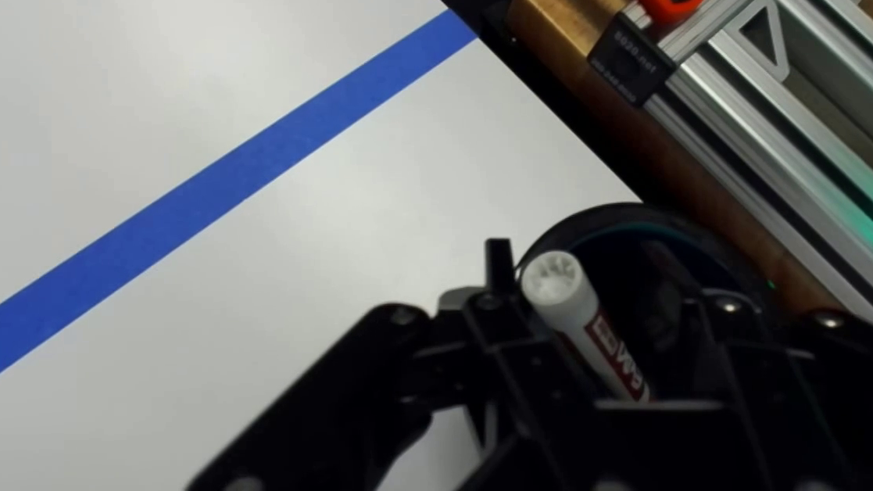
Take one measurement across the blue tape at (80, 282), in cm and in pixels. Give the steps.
Real size ≈ 2.3 cm
Edge pixels: (191, 177), (220, 217)
Size in the image = √((220 - 191)² + (217 - 177)²) = 49 px
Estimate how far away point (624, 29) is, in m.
0.265
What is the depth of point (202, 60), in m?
0.283
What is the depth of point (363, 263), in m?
0.264
